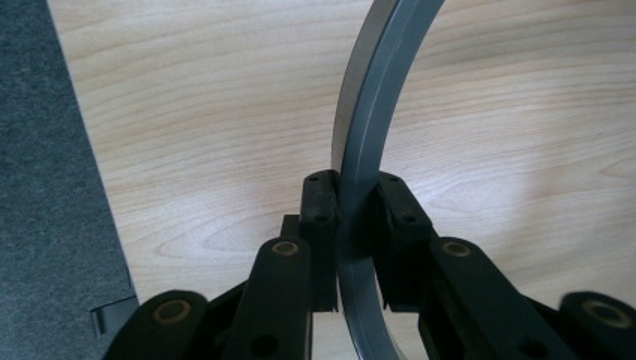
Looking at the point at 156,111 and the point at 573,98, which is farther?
the point at 573,98

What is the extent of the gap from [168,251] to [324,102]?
13.2 cm

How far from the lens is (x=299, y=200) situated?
205 mm

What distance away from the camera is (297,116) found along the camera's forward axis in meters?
0.193

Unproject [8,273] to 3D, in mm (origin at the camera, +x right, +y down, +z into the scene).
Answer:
(-772, 230, 805)

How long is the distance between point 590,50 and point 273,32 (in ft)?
0.658

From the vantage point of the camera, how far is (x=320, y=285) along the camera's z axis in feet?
0.262

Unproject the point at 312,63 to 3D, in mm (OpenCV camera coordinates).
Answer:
(-4, -68, 188)

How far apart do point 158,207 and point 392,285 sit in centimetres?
16.3

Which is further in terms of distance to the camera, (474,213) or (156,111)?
(474,213)

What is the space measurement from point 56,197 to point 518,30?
95.9 centimetres

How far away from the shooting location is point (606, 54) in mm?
209

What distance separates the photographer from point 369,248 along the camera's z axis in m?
0.093

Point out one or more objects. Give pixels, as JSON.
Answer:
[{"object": "grey ring", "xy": [368, 135]}]

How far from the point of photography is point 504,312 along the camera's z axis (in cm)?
5.5

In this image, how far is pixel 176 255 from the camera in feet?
0.664

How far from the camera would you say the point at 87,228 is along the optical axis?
31.54 inches

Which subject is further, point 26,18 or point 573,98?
point 26,18
